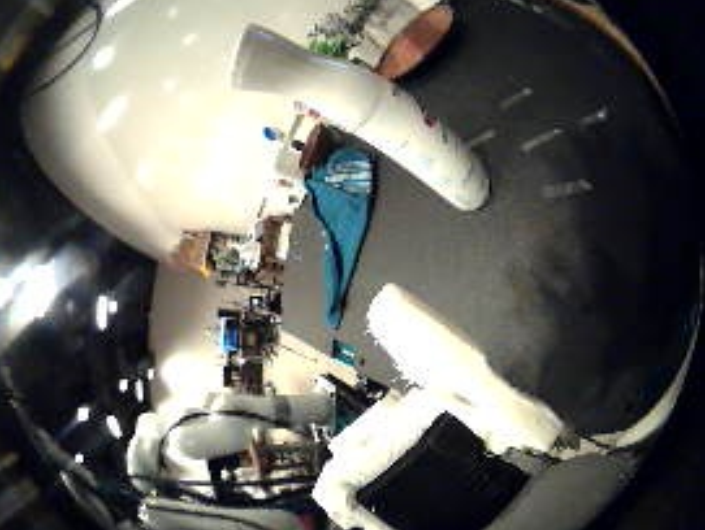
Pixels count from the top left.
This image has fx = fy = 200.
- camera depth of the spot at pixel [297, 388] (millimeters): 2569
- the spot at pixel [342, 287] camera range (millimeters): 412
- depth reading for the spot at pixel [227, 406] (millimeters): 352
- depth reading for the spot at pixel [451, 253] (millimeters): 222
- d(the spot at pixel [269, 229], the spot at pixel [188, 263]) (millimeters): 1367
